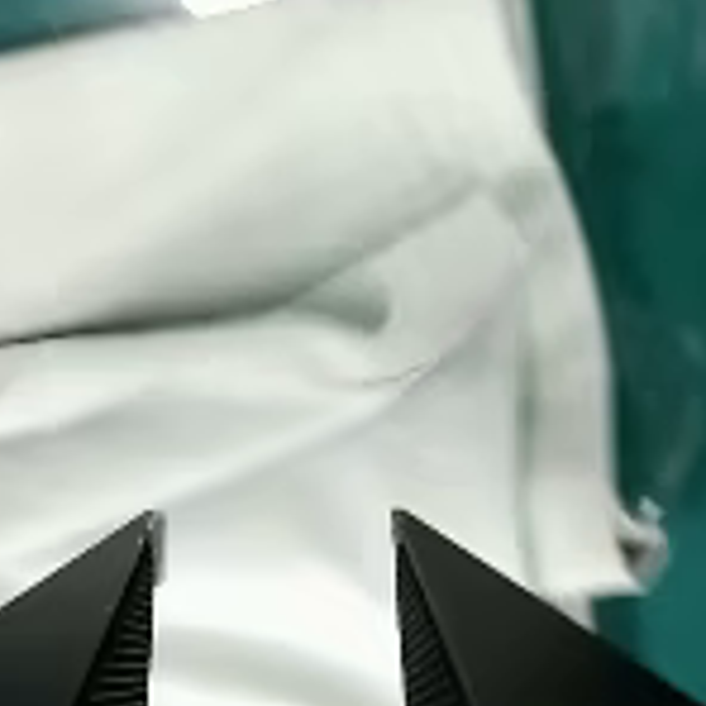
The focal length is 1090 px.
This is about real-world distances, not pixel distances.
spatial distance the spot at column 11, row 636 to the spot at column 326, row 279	13 cm
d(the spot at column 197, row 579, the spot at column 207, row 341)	7 cm
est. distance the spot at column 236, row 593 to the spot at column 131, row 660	13 cm
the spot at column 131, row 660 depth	14 cm
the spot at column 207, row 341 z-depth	24 cm
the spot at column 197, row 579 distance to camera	27 cm
